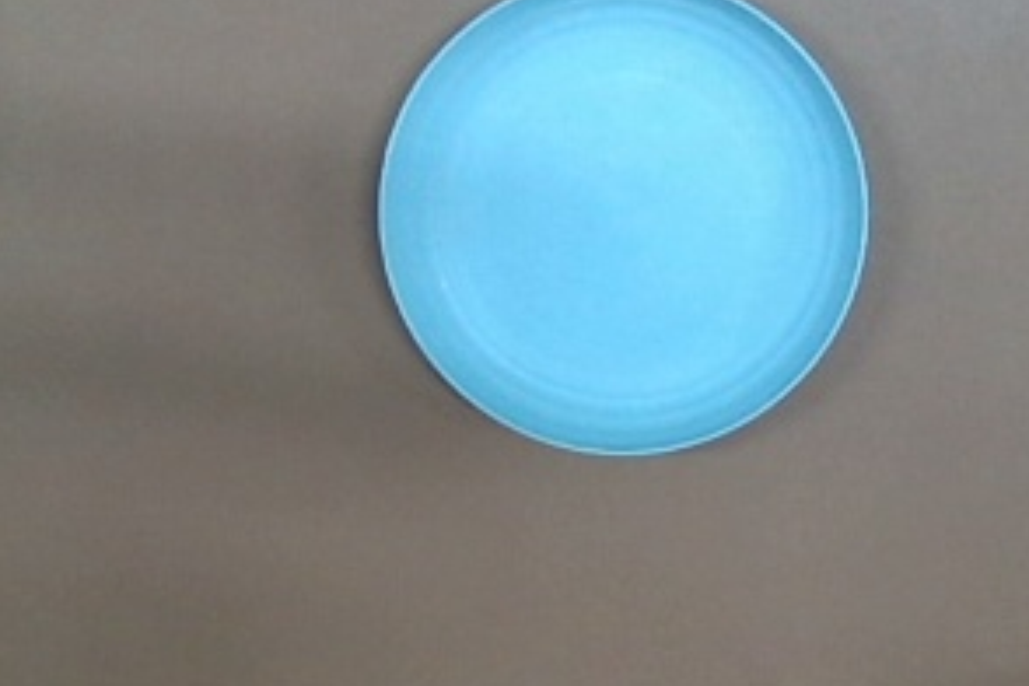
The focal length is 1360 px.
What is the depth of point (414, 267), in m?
0.575
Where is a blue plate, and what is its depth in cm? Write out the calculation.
Location: (624, 208)
Edges: (379, 213), (869, 213)
Apparent size = 869 - 379 = 490 px
Real size ≈ 20.4 cm
Depth = focal length · real size / apparent size = 1360 · 20.4 / 490 = 56.6 cm
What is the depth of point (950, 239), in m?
0.574
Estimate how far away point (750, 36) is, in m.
0.547
